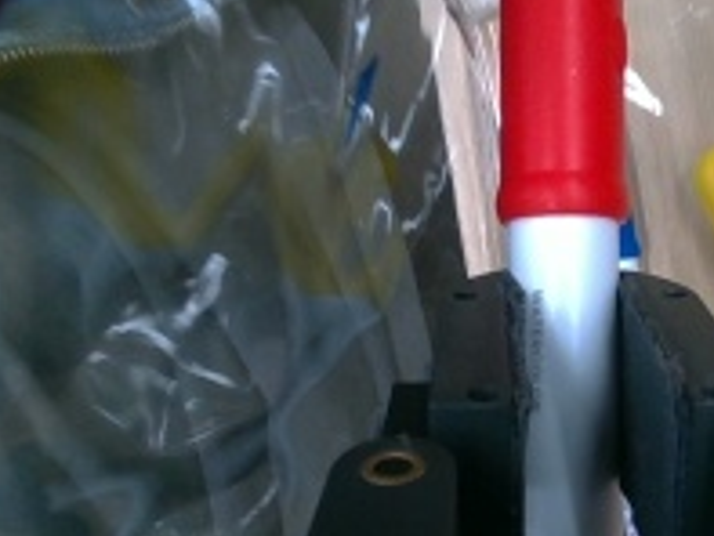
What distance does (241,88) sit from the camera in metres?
0.272

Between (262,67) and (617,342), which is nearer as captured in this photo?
(617,342)

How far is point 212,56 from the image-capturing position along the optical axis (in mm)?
277

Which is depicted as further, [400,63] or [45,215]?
[45,215]

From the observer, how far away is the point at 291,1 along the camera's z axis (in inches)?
10.21

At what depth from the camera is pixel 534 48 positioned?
0.110m

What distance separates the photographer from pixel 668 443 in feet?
0.248

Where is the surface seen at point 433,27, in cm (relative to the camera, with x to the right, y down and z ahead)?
(2.2, -6.9, 22.6)

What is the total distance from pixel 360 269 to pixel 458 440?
17.7cm

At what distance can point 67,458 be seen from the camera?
233 mm

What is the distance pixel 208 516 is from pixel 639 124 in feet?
0.559

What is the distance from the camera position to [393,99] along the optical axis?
0.781ft

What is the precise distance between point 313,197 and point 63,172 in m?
0.080

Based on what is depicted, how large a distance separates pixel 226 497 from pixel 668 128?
0.170 m

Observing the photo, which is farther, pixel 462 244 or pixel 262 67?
pixel 262 67

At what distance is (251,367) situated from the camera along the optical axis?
25.9cm

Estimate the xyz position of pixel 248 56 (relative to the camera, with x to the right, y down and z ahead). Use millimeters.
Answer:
(-34, -70, 271)

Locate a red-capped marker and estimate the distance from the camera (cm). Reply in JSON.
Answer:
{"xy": [563, 48], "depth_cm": 10.7}
